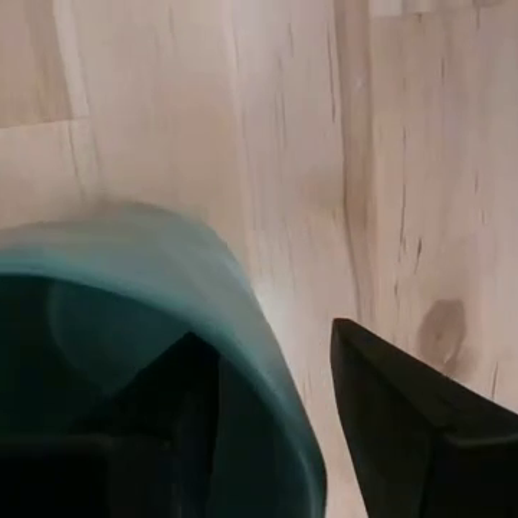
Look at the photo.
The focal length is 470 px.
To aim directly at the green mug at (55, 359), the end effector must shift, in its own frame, down.
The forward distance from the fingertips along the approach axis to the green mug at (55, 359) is 0.042 m.
